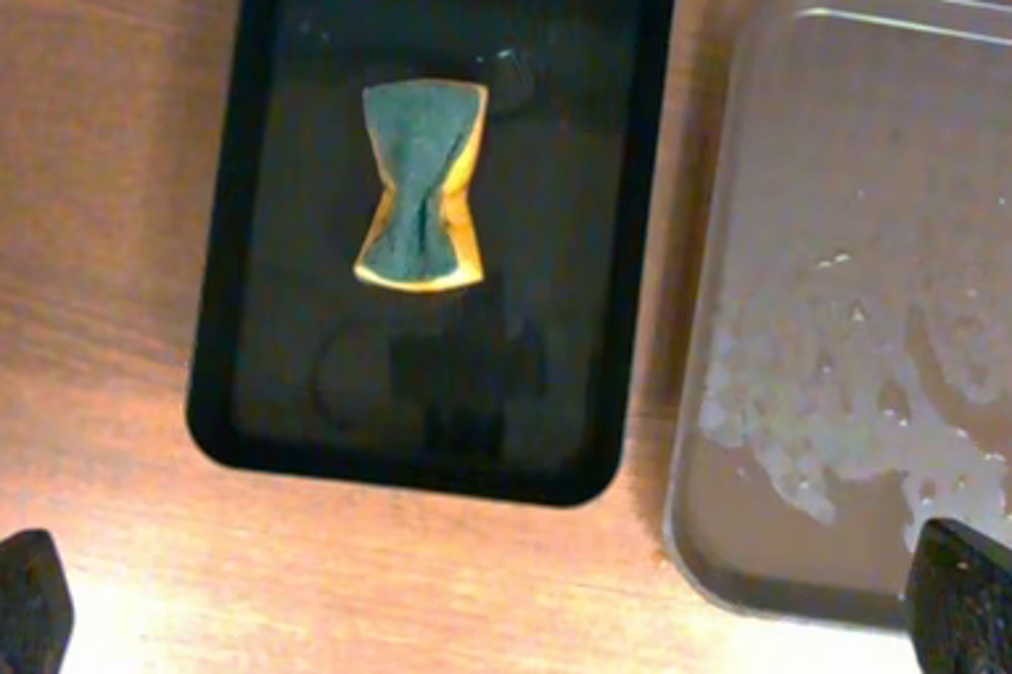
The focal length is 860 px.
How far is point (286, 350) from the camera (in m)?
0.407
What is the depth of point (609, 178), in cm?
41.1
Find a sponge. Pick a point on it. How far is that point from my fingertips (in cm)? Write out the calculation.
Where the fingertips would meet: at (487, 573), depth ~ 9.5 cm
Sponge: at (424, 112), depth ~ 37.9 cm
Ahead = object depth - fingertip depth = 37.9 - 9.5 = 28.4 cm
Right of the fingertips ~ -3.1 cm
Down from the fingertips ~ -10.3 cm
Total distance = sqrt(ahead**2 + right**2 + down**2) = sqrt(28.4**2 + (-3.1)**2 + (-10.3)**2) = 30.4 cm
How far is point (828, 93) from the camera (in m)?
0.413
